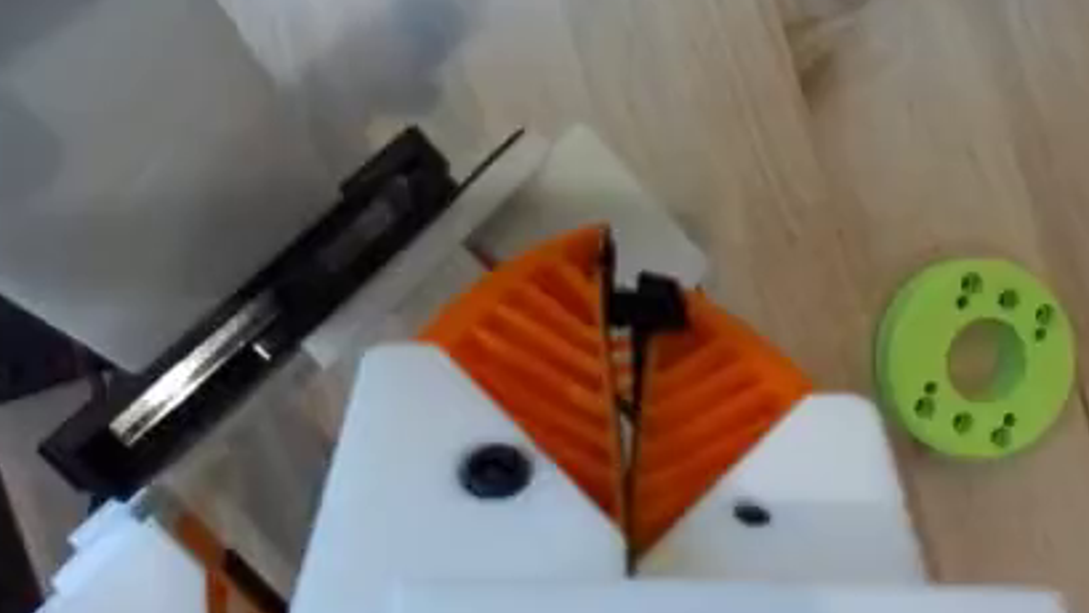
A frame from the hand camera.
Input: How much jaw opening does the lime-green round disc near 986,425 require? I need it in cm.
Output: Maybe 9.1 centimetres.
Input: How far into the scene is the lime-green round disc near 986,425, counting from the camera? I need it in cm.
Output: Its depth is about 42.3 centimetres.
